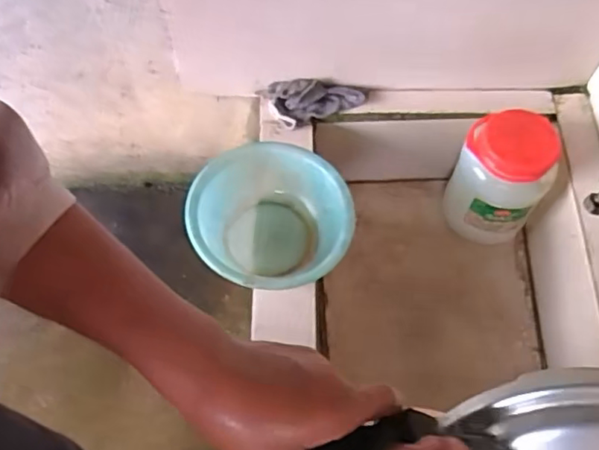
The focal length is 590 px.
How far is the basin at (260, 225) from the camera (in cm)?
95.8
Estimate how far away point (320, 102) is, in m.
1.112
